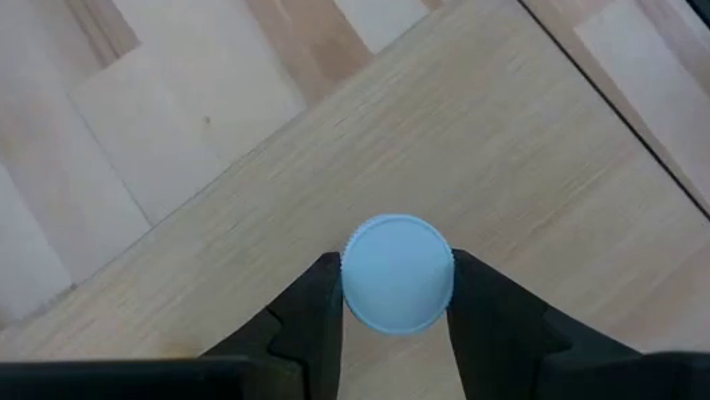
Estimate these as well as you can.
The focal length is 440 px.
depth from camera for the light blue cap at <396, 271>
A. 99 mm
B. 54 mm
A

Which lies at a shorter distance from the camera: the point at <86, 57> or the point at <537, 220>?
A. the point at <537, 220>
B. the point at <86, 57>
A

Depth check: which is nearer the camera, the point at <442, 224> or the point at <487, 357>?
A. the point at <442, 224>
B. the point at <487, 357>
B

